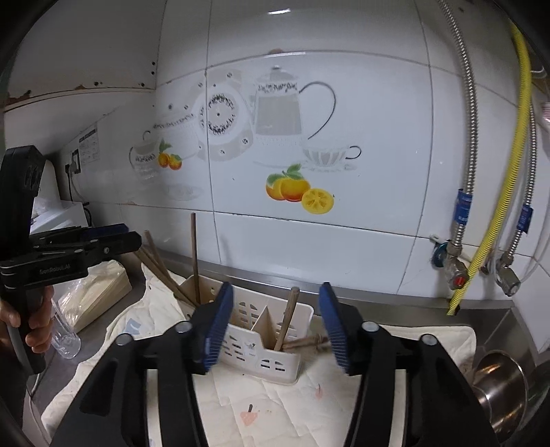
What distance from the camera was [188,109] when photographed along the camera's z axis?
0.288 m

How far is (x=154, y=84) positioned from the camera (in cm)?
27.6

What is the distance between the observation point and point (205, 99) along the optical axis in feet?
0.896

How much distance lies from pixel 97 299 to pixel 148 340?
1.647ft

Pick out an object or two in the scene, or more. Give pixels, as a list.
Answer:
- clear glass [65,333]
- steel pot [498,382]
- white slotted utensil holder [264,347]

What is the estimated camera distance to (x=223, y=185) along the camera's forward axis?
12.98 inches

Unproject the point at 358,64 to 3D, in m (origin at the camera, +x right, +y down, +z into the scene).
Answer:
(0.107, -0.217, 0.191)

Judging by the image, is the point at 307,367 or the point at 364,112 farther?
the point at 307,367

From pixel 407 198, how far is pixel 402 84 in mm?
157

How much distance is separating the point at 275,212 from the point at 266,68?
0.218 meters

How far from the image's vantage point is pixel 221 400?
24.8cm

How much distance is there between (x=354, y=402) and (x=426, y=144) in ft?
1.270

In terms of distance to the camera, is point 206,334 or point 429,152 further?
point 429,152

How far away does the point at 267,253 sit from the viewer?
35.9 centimetres

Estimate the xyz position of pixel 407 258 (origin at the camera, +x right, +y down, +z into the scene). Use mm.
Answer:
(204, 38, 279)

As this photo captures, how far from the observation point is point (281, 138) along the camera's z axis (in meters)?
0.269

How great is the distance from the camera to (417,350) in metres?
0.064
